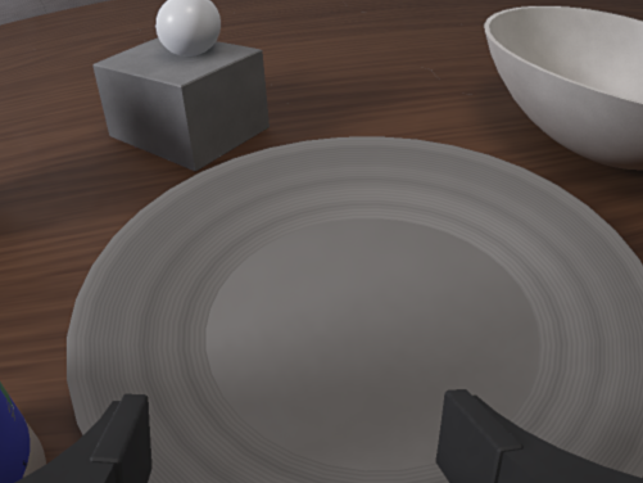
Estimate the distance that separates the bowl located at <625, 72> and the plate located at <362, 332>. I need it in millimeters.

322

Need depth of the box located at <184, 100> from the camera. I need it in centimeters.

28.6

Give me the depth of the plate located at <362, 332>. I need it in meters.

0.211

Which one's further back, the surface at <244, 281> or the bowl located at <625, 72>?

bowl located at <625, 72>

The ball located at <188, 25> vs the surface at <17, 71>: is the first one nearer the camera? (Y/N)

Y

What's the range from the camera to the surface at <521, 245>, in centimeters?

24.2

